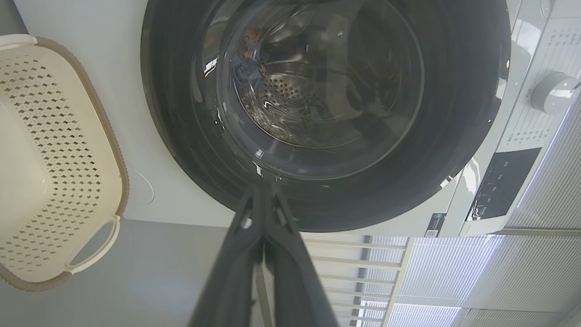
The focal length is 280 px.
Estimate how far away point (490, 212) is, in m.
0.462
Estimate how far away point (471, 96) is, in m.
0.319
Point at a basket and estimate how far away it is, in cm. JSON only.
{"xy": [17, 182], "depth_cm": 42.0}
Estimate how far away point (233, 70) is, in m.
0.412
